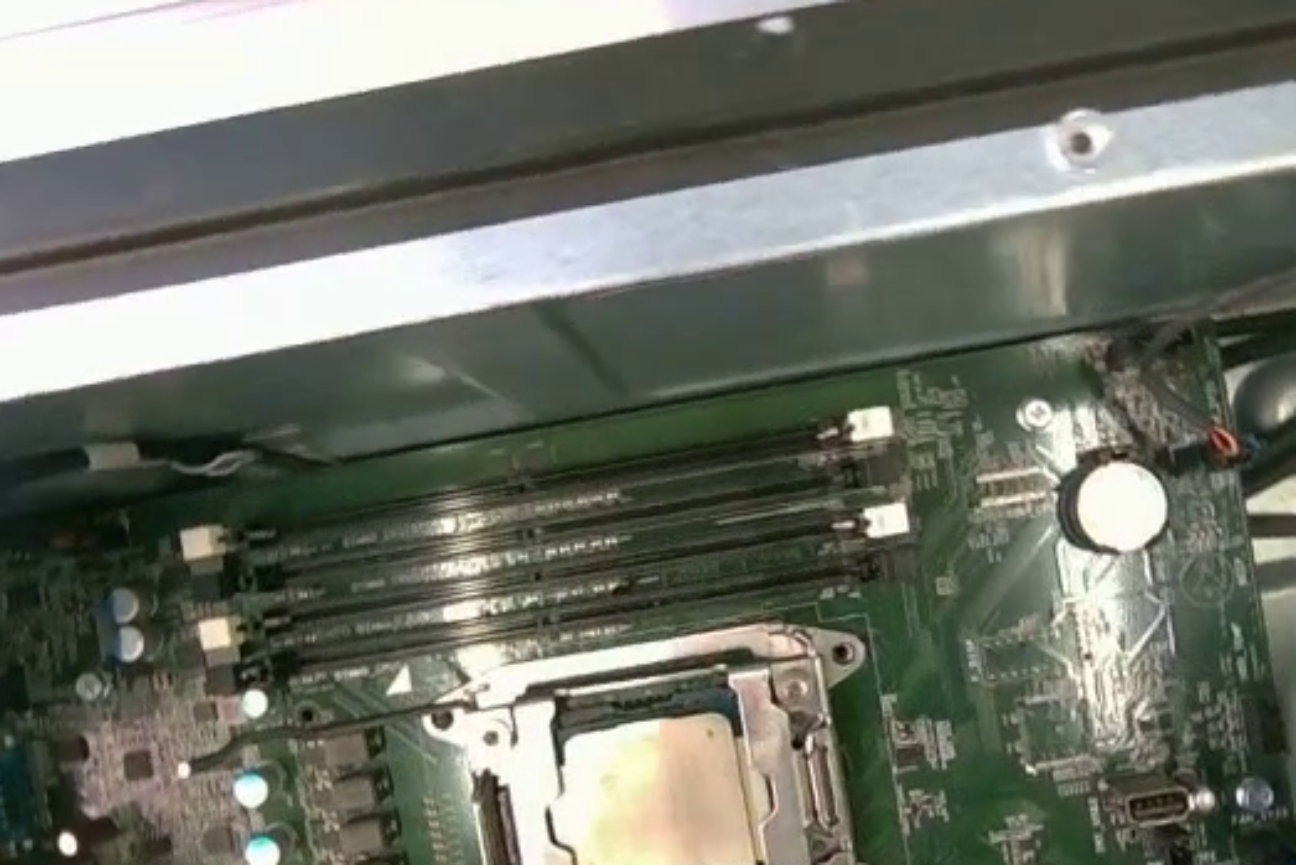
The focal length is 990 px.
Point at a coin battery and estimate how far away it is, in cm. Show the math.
Location: (1121, 506)
Edges: (1056, 503), (1168, 503)
Size in the image = 1168 - 1056 = 112 px
Physical size ≈ 2.4 cm
Distance from the camera = focal length * physical size / size in the image = 990 * 2.4 / 112 = 21.2 cm
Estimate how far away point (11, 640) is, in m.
0.232
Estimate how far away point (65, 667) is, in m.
0.232
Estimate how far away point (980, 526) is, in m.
0.225
